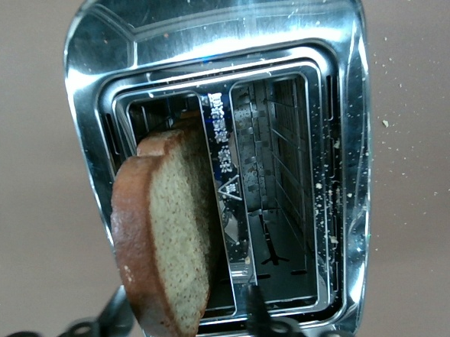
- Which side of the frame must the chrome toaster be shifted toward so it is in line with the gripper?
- left
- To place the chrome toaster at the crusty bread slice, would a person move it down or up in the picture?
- down
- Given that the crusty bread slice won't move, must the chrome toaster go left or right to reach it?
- left
